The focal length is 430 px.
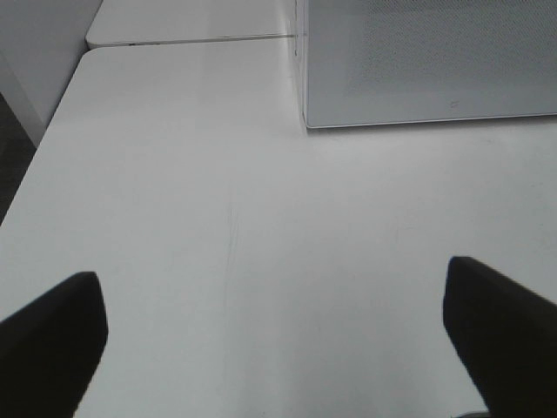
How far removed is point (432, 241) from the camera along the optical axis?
43.3 centimetres

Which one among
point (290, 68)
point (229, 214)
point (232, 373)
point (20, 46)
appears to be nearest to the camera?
point (232, 373)

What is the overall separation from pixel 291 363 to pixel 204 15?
0.616m

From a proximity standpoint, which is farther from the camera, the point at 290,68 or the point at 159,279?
the point at 290,68

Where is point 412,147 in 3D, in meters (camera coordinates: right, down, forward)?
(0.163, -0.051, 0.519)

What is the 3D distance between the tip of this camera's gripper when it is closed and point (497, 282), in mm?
56

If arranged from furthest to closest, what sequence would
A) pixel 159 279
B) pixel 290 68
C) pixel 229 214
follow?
pixel 290 68
pixel 229 214
pixel 159 279

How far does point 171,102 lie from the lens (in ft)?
1.976

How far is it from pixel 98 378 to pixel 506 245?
39.3 cm

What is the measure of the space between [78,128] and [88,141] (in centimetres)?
3.3

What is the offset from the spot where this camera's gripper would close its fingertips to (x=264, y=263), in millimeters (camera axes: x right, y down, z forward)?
(-13, 41, 305)

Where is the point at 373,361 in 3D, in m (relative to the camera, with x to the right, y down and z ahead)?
(0.080, 0.143, 0.359)

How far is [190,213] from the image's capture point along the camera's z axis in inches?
18.55

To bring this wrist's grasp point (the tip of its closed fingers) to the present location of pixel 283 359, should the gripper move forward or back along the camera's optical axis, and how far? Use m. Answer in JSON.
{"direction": "forward", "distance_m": 0.243}

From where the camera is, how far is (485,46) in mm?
460

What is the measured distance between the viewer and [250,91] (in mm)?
609

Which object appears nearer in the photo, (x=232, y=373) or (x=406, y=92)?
(x=232, y=373)

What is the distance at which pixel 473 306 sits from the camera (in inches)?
4.21

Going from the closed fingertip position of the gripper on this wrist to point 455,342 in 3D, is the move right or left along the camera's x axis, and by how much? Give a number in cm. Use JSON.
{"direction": "right", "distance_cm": 4.8}

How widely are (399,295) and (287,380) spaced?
0.127 m

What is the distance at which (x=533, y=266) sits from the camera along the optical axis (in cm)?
40.9

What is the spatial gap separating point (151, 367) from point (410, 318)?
227 mm

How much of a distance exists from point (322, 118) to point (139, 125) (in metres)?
0.243

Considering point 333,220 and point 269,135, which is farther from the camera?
point 269,135

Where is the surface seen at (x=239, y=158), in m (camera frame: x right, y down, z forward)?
(-0.045, -0.039, 0.524)

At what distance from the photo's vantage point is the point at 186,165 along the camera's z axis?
1.704ft

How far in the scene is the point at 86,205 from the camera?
0.486 meters
